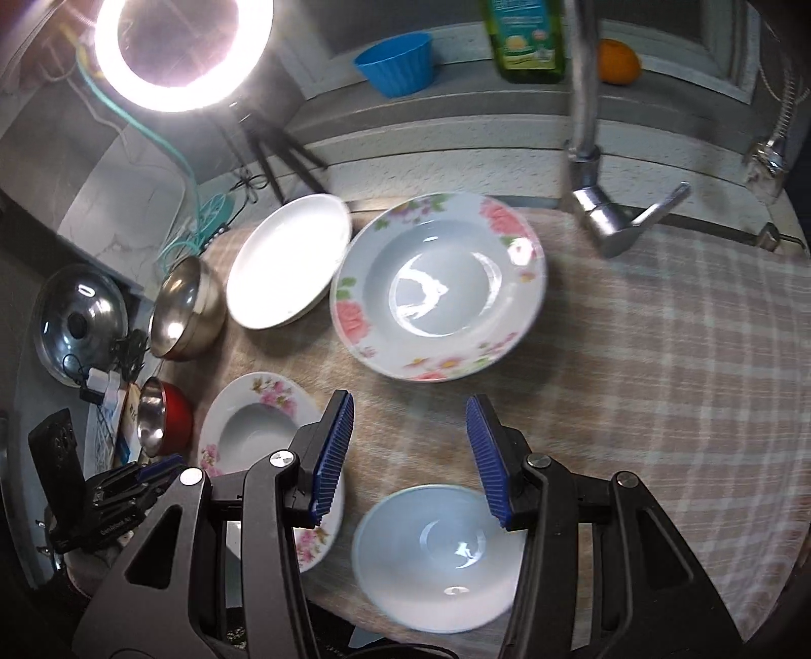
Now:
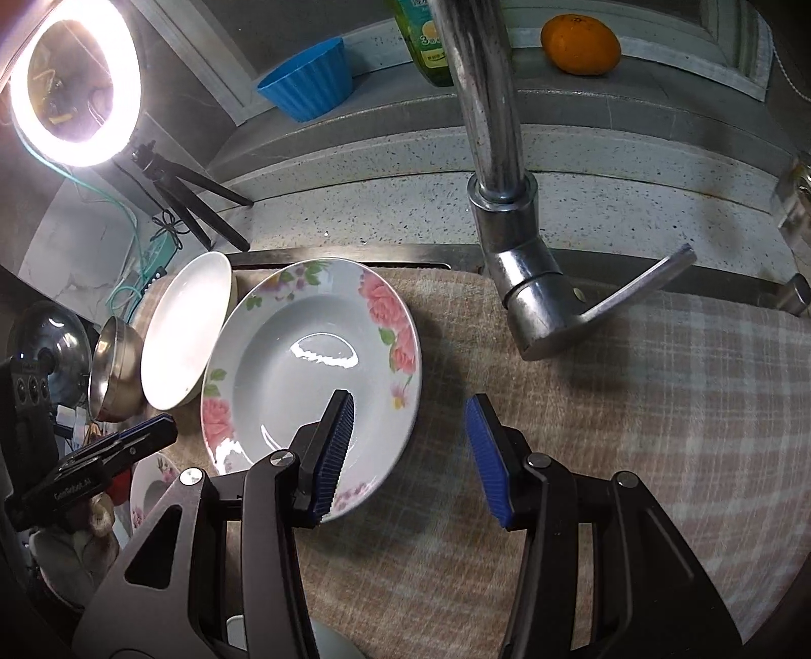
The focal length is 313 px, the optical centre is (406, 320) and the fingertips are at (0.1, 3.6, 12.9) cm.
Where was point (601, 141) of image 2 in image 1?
[626, 132]
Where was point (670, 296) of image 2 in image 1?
[680, 230]
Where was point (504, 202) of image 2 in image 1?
[584, 157]
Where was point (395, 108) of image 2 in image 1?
[479, 95]
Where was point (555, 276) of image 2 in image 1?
[613, 204]
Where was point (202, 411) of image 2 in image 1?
[335, 312]
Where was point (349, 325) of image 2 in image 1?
[468, 240]
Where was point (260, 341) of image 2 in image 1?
[386, 256]
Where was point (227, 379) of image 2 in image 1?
[357, 286]
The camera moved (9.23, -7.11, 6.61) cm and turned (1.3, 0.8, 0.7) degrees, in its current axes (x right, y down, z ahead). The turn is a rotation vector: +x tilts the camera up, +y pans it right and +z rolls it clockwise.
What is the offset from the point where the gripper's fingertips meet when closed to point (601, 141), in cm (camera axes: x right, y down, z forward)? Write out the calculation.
Same point in image 1: (626, 132)
Lens distortion: too large to triangulate
Depth ≈ 20.2 cm
Right of the camera ≈ 17.2 cm
Down from the camera ≈ -15.8 cm
Offset = (right, down, depth) − fingertips = (17.2, -15.8, 20.2) − (0.1, 3.6, 12.9) = (17.1, -19.4, 7.3) cm
Would closing now pinch that exact spot? no
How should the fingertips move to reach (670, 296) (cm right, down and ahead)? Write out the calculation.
Same point in image 1: (680, 230)
Lens distortion: too large to triangulate
Depth ≈ 14.9 cm
Right of the camera ≈ 17.2 cm
Down from the camera ≈ -1.6 cm
Offset = (right, down, depth) − fingertips = (17.2, -1.6, 14.9) − (0.1, 3.6, 12.9) = (17.1, -5.2, 2.0) cm
Would closing now pinch that exact spot? no
